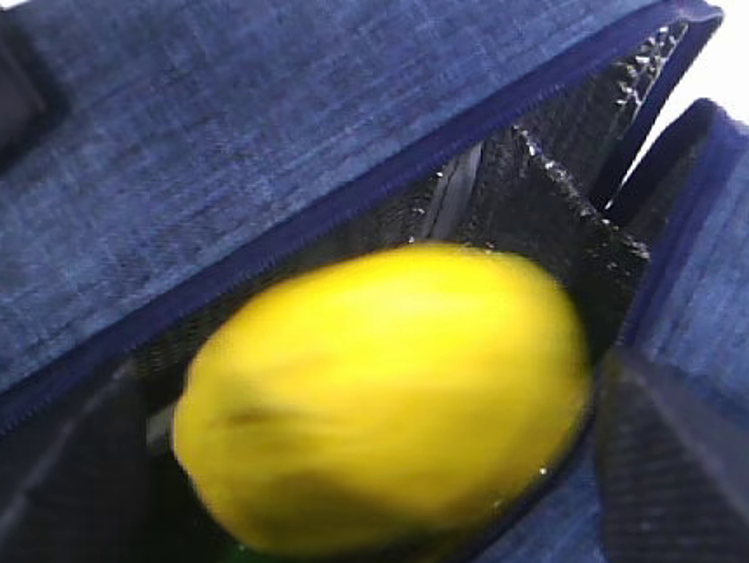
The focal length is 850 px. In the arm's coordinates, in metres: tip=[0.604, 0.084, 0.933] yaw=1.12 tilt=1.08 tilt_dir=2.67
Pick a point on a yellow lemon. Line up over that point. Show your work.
Yellow lemon: pixel (384, 422)
Spot straight below the gripper: (368, 412)
Gap right in the picture ≈ 0.002 m
Gap up in the picture ≈ -0.001 m
Picture right, in the arm's axes = (cos(yaw), sin(yaw)) = (cos(1.12), sin(1.12)) = (0.436, 0.900)
Picture up, in the arm's axes = (-sin(yaw), cos(yaw)) = (-0.900, 0.436)
Move = gap right * picture right + gap up * picture up = 0.002 * (0.436, 0.900) + (-0.001) * (-0.900, 0.436) = (0.002, 0.001) m
Target = tip + move = (0.604, 0.084) + (0.002, 0.001) = (0.606, 0.085) m
Distance to move = sqrt(0.002^2 + 0.001^2) = 0.002 m
Lined up before moving (within 0.02 m)? 0.002 < 0.02, so yes
